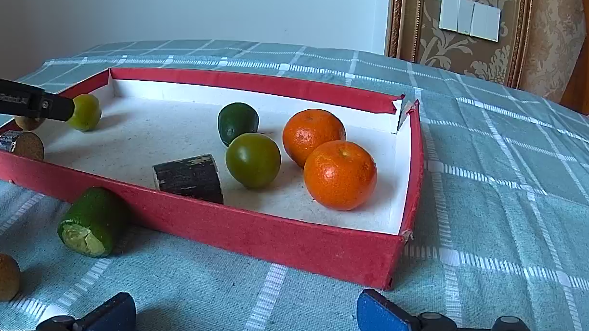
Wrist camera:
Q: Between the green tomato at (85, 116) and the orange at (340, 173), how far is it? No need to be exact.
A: In the real scene, the orange at (340, 173) and the green tomato at (85, 116) are separated by 23 centimeters, point to point.
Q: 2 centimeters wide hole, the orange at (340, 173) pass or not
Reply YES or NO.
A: NO
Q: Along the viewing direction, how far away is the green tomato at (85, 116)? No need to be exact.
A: The camera sees the green tomato at (85, 116) at a depth of 30 centimeters.
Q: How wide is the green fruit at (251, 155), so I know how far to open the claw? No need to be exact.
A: The green fruit at (251, 155) is approximately 3 centimeters in width.
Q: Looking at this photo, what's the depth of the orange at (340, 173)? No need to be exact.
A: The distance from the camera to the orange at (340, 173) is 20 centimeters.
